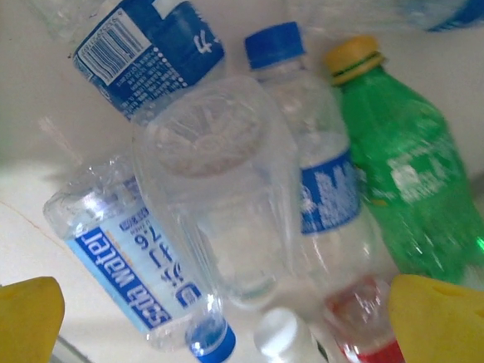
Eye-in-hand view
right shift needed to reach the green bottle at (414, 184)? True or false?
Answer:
True.
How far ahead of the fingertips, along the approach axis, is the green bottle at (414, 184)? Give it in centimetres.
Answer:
9.0 cm from the fingertips.
